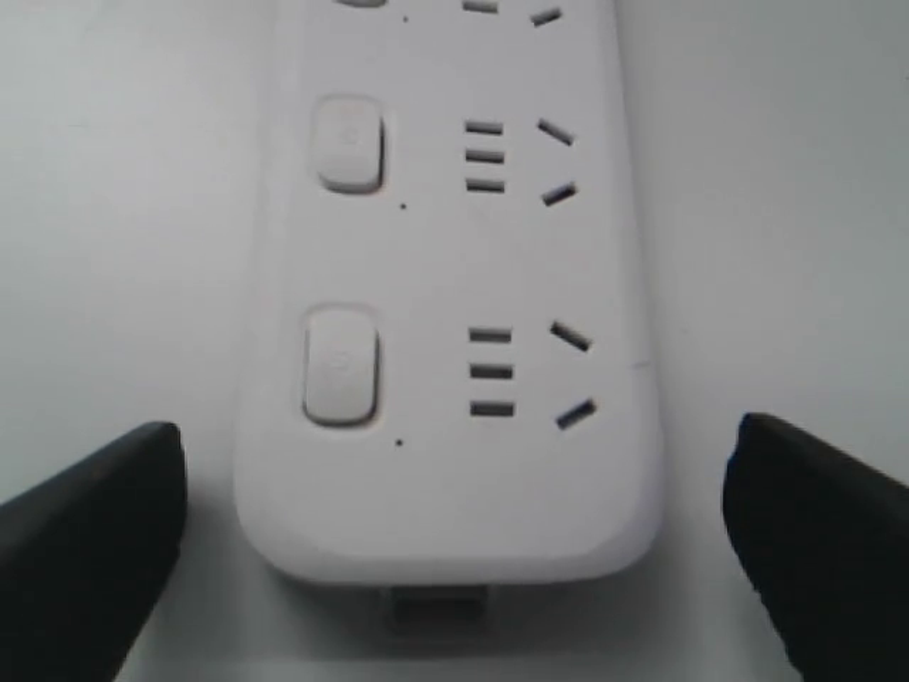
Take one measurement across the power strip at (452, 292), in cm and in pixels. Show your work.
Actual size ~ 6.8 cm
Edges: (257, 292), (642, 292)
Size in pixels = 642 - 257 = 385 px
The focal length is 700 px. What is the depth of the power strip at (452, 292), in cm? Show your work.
Depth = focal length * actual size / size in pixels = 700 * 6.8 / 385 = 12.4 cm
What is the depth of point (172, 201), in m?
0.149
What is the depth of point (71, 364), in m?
0.135
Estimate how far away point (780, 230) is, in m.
0.171
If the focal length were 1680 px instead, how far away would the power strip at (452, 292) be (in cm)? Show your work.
Depth = focal length * actual size / size in pixels = 1680 * 6.8 / 385 = 29.7 cm
